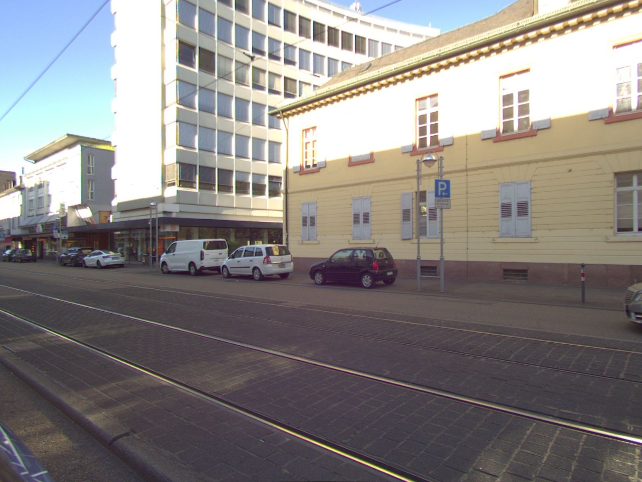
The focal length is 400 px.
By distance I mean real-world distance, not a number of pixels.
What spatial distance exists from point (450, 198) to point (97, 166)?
148ft

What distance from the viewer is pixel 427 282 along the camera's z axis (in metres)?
16.1

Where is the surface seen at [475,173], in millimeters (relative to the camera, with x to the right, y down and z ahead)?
(6135, -2582, 15793)

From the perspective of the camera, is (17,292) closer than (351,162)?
Yes

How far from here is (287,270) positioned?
18376 millimetres

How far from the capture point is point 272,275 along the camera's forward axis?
17.8m

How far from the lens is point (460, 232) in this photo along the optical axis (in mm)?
16216

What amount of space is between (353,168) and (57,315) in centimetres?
1418

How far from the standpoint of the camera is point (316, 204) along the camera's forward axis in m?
21.4

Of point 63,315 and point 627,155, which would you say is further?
point 627,155

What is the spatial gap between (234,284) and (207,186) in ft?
59.1

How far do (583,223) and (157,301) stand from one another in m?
13.7

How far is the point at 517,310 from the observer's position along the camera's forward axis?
947 cm

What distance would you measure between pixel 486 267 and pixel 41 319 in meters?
14.2

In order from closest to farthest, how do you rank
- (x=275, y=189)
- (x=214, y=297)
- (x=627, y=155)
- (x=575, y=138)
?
(x=214, y=297) → (x=627, y=155) → (x=575, y=138) → (x=275, y=189)

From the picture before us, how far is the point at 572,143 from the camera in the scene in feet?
44.6

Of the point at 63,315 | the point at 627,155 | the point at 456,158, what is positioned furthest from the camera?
the point at 456,158

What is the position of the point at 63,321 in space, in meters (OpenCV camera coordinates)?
(-5.10, 1.56, 7.98)

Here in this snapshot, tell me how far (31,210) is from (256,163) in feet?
142

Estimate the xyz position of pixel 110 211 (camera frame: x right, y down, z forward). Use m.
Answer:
(-24.67, -3.31, 47.13)

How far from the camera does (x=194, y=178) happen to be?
33.1 m

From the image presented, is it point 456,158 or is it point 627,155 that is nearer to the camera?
point 627,155

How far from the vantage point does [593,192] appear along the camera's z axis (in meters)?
13.2
